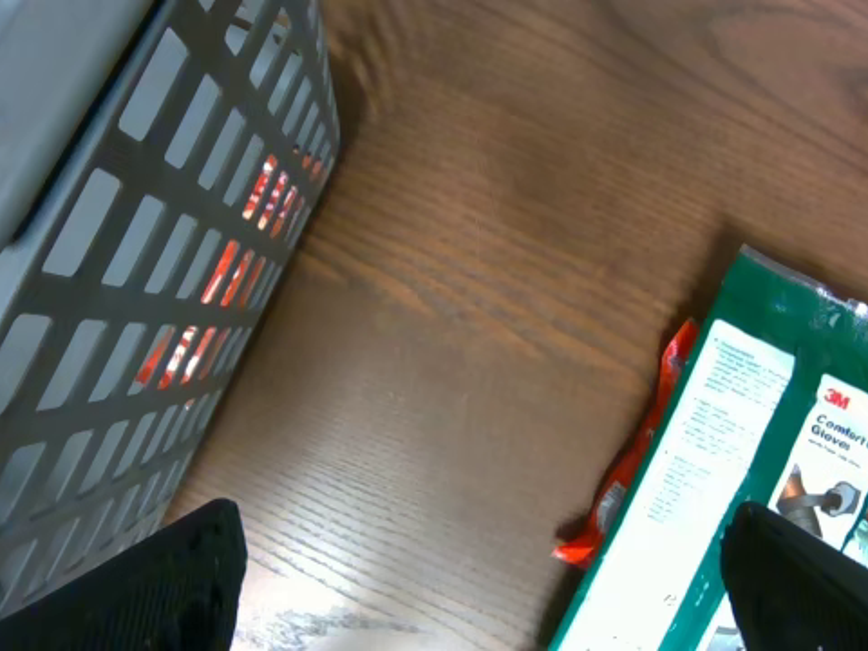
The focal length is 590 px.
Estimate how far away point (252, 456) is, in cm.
36.0
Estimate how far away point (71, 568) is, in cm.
22.1
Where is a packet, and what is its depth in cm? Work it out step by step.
Position in the image: (811, 377)
Endpoints: (651, 449), (845, 543)
Apparent size = √((845 − 651)² + (543 − 449)²) = 216 px
Physical size ≈ 12.4 cm
Distance = focal length × physical size ÷ apparent size = 590 × 12.4 ÷ 216 = 33.9 cm
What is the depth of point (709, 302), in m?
0.379
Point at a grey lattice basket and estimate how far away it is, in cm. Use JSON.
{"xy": [71, 337], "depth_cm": 14.9}
